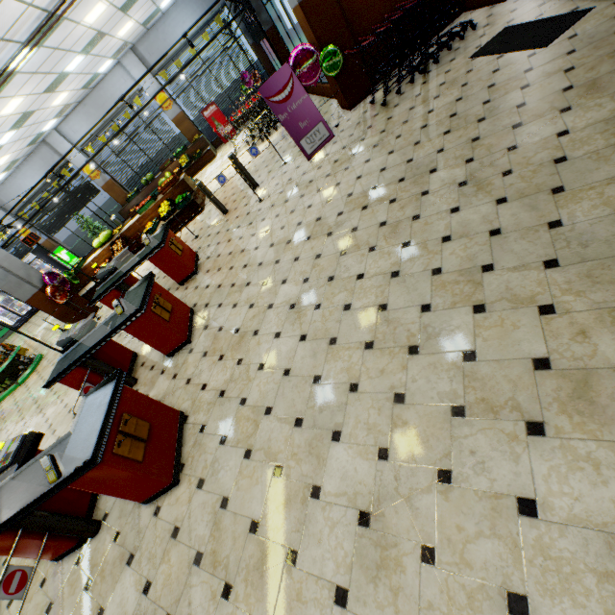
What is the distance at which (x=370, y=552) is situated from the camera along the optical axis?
198 cm

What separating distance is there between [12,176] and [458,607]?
71.6ft

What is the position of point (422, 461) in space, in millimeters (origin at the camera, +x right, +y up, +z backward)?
(790, -1061, -2115)

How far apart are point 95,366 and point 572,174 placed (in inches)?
255

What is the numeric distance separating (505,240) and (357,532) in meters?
2.68

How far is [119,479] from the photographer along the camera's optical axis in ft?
9.71

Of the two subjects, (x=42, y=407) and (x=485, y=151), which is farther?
(x=42, y=407)

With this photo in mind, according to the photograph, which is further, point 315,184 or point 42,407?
point 42,407

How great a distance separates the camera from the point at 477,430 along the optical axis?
80.4 inches

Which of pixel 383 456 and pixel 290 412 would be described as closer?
pixel 383 456

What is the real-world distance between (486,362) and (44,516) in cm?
456

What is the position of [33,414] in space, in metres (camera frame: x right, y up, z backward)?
(-6.65, -2.60, -7.45)

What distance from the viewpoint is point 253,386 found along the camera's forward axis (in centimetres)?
355

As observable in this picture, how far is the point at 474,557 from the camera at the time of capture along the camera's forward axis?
1.69 m

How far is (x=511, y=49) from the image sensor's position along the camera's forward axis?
4773 millimetres

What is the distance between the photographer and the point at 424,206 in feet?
12.3

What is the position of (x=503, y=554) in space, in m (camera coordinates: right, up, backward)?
(1.04, -1.32, -1.64)

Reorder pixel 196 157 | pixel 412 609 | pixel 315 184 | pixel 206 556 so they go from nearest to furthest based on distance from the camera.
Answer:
pixel 412 609
pixel 206 556
pixel 315 184
pixel 196 157

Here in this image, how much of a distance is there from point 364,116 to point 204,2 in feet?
40.3

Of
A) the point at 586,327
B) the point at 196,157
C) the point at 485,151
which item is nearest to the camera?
the point at 586,327

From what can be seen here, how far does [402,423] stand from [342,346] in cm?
100

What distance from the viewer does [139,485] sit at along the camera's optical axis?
10.2ft

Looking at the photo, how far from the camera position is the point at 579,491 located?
1.62m
